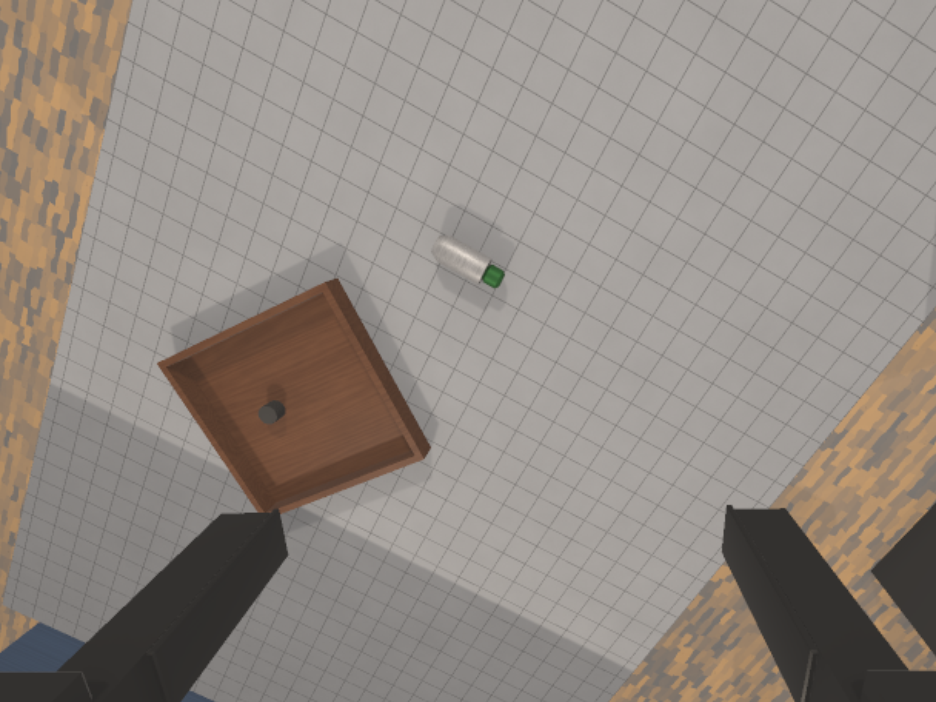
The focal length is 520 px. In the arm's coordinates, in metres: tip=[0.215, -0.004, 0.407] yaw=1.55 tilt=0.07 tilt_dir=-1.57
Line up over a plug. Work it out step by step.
Plug: at (467, 260)
Where the gripper would land: (564, 281)
Gap right in the picture: about -0.069 m
Gap up in the picture: about 0.019 m
Picture right, in the arm's axes = (cos(yaw), sin(yaw)) = (cos(1.55), sin(1.55)) = (0.021, 1.000)
Picture up, in the arm's axes = (-sin(yaw), cos(yaw)) = (-1.000, 0.021)
Move = gap right * picture right + gap up * picture up = -0.069 * (0.021, 1.000) + 0.019 * (-1.000, 0.021) = (-0.020, -0.069) m
Target = tip + move = (0.215, -0.004) + (-0.020, -0.069) = (0.195, -0.073) m
Length of the move = sqrt((-0.020)^2 + (-0.069)^2) = 0.072 m
Lined up before the move (within 0.02 m)? 0.072 >= 0.02, so no
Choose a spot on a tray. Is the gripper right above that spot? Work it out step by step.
Tray: at (314, 394)
Where the gripper would land: (564, 281)
Gap right in the picture: about -0.212 m
Gap up in the picture: about -0.093 m
Picture right, in the arm's axes = (cos(yaw), sin(yaw)) = (cos(1.55), sin(1.55)) = (0.021, 1.000)
Picture up, in the arm's axes = (-sin(yaw), cos(yaw)) = (-1.000, 0.021)
Move = gap right * picture right + gap up * picture up = -0.212 * (0.021, 1.000) + (-0.093) * (-1.000, 0.021) = (0.089, -0.214) m
Target = tip + move = (0.215, -0.004) + (0.089, -0.214) = (0.304, -0.218) m
Length of the move = sqrt(0.089^2 + (-0.214)^2) = 0.232 m
Lined up (within 0.02 m)? 0.232 >= 0.02, so no
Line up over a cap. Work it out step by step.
Cap: at (271, 411)
Where the gripper would land: (564, 281)
Gap right in the picture: about -0.245 m
Gap up in the picture: about -0.104 m
Picture right, in the arm's axes = (cos(yaw), sin(yaw)) = (cos(1.55), sin(1.55)) = (0.021, 1.000)
Picture up, in the arm's axes = (-sin(yaw), cos(yaw)) = (-1.000, 0.021)
Move = gap right * picture right + gap up * picture up = -0.245 * (0.021, 1.000) + (-0.104) * (-1.000, 0.021) = (0.099, -0.247) m
Target = tip + move = (0.215, -0.004) + (0.099, -0.247) = (0.314, -0.251) m
Length of the move = sqrt(0.099^2 + (-0.247)^2) = 0.266 m
Lined up before the move (within 0.02 m)? 0.266 >= 0.02, so no
